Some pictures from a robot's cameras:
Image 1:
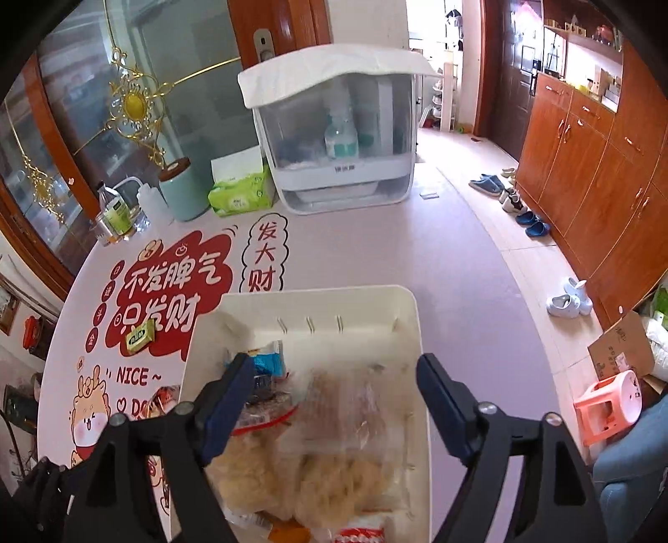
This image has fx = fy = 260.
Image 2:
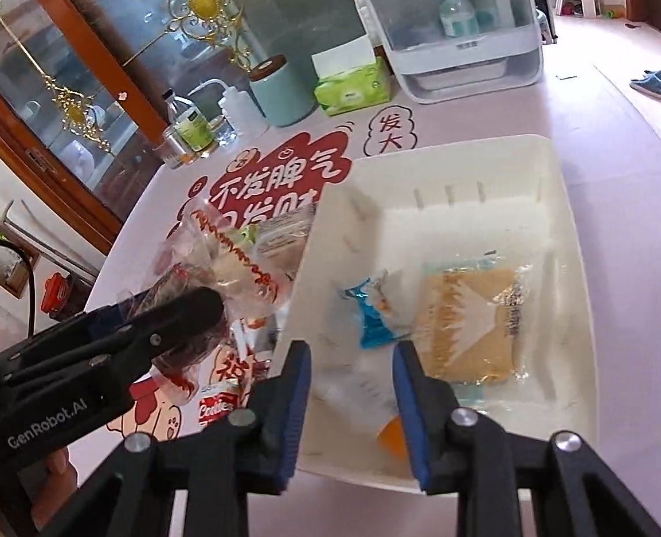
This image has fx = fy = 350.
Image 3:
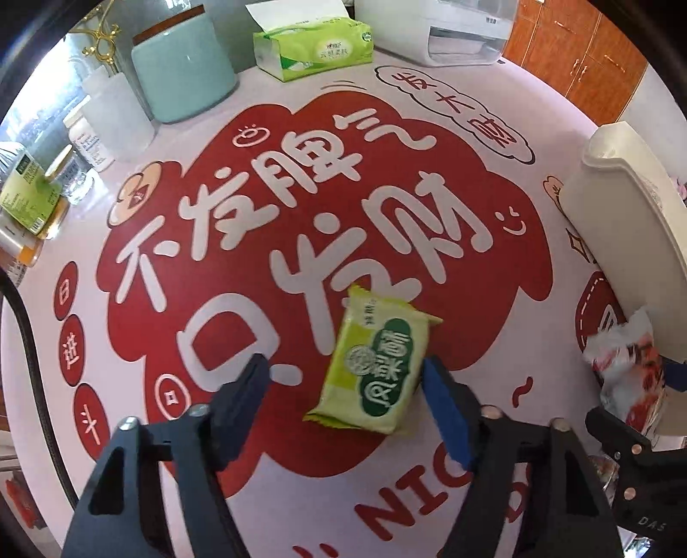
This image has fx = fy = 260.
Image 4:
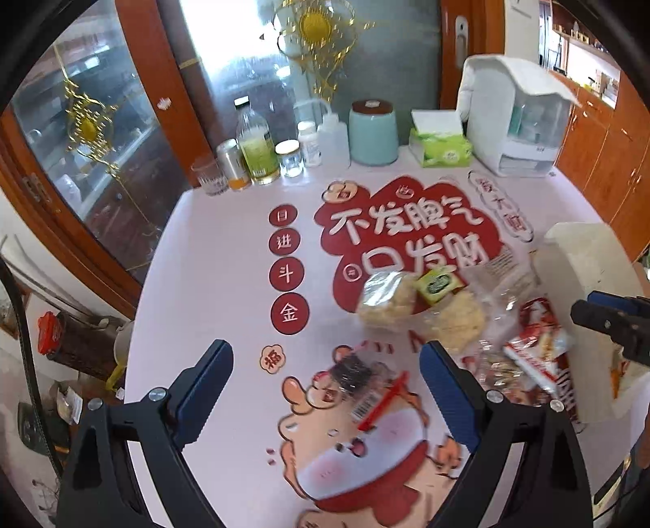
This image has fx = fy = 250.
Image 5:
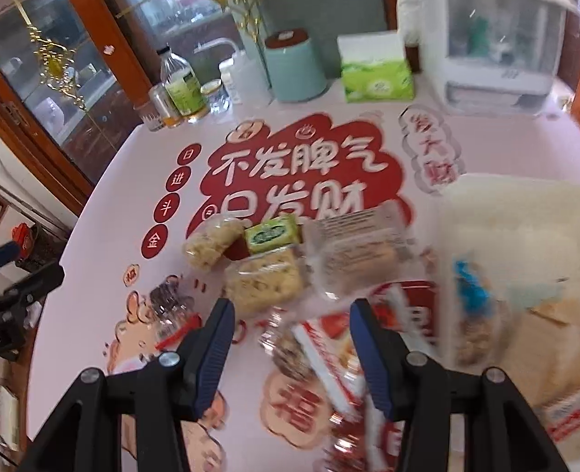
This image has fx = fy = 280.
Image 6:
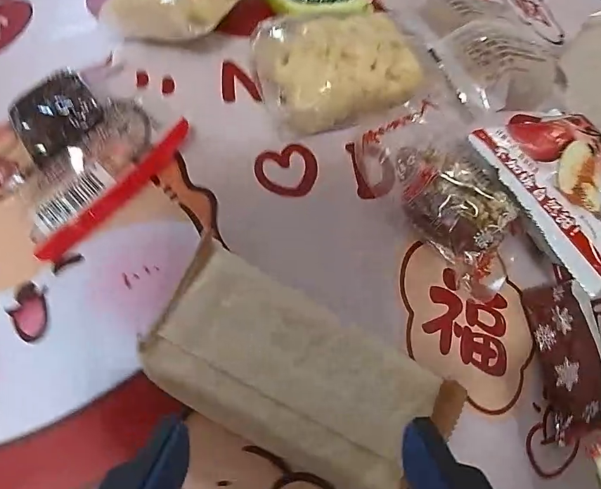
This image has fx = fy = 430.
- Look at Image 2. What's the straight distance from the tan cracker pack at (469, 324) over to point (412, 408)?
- Best guess: 0.210m.
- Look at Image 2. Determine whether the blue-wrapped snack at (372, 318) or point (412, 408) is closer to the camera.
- Point (412, 408) is closest.
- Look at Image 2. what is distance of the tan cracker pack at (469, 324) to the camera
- 0.275m or so.
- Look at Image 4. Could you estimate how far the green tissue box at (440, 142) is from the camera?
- I'd say 0.439m.
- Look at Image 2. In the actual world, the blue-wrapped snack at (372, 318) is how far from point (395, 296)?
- Roughly 0.042m in a straight line.
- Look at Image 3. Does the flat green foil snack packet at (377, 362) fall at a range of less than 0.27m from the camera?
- Yes
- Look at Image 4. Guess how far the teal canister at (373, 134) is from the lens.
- Close to 0.441m.
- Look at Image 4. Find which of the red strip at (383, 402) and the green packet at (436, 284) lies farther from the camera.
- Farther: the green packet
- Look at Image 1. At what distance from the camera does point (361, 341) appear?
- It's about 0.314m away.
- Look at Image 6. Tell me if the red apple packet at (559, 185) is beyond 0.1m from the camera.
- Yes
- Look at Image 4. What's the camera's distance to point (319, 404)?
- 0.264m or so.
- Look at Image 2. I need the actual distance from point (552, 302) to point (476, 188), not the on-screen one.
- ~0.152m
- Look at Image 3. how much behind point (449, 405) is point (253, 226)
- That's about 0.075m.
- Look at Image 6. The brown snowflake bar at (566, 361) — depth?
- Its depth is about 0.182m.
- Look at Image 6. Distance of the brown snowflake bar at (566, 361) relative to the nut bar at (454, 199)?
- Estimated: 0.100m.
